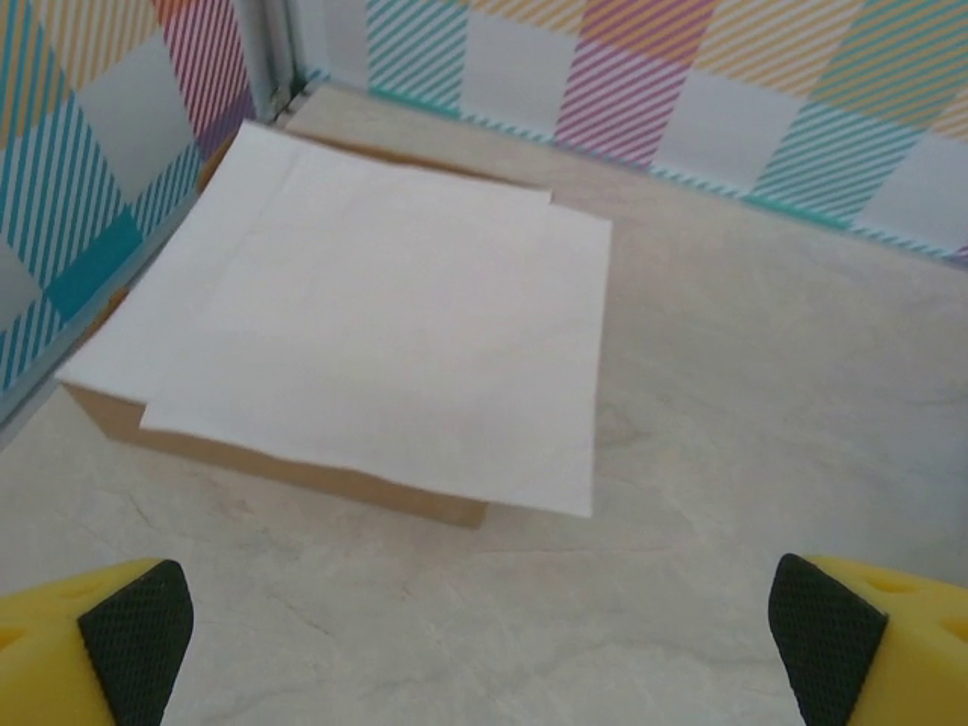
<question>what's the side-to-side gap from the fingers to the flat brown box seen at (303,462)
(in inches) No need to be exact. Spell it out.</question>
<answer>three inches to the left</answer>
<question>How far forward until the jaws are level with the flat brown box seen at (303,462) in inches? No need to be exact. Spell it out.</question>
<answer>five inches</answer>
